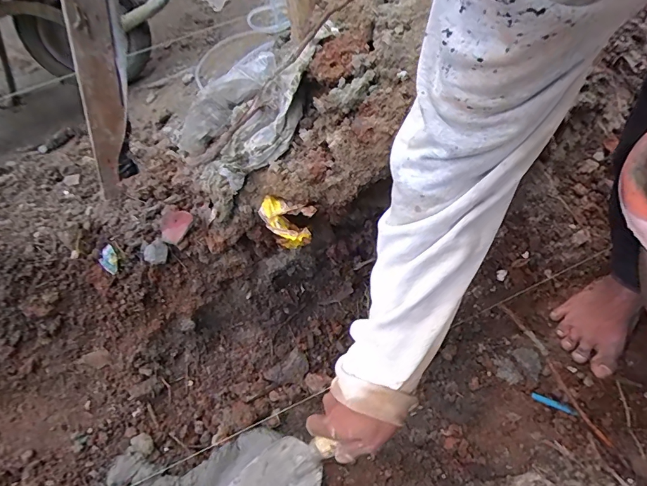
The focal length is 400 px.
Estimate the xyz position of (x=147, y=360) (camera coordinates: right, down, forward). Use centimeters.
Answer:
(-26.0, 17.3, 59.3)

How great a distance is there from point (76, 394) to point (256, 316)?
0.285m

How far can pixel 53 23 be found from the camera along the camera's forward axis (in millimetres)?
1017

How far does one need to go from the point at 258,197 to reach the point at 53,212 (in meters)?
0.347

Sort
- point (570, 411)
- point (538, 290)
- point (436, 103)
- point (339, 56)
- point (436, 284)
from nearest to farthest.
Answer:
point (436, 103)
point (436, 284)
point (339, 56)
point (570, 411)
point (538, 290)

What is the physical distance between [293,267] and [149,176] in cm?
26.1

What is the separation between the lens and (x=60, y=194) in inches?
25.64

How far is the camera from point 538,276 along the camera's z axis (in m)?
0.683

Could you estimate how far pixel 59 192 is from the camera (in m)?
0.656

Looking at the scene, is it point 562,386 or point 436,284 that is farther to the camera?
point 562,386

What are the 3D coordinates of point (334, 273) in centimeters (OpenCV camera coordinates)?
(1.9, 5.0, 65.1)

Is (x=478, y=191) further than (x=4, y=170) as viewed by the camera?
No

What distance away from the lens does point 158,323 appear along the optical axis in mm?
584

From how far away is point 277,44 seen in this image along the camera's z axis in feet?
2.714

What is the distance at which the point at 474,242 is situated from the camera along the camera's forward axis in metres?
0.330

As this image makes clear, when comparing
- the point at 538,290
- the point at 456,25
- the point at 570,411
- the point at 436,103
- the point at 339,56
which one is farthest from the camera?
the point at 538,290

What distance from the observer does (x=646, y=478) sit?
0.440m

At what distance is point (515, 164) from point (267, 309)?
17.34 inches

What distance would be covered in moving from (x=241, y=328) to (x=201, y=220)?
0.620 ft

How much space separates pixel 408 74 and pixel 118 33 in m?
0.361

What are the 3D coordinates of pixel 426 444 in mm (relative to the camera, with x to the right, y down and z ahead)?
(148, 289, 576)

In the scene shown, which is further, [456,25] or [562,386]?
[562,386]

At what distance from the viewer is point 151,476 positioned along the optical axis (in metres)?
0.560
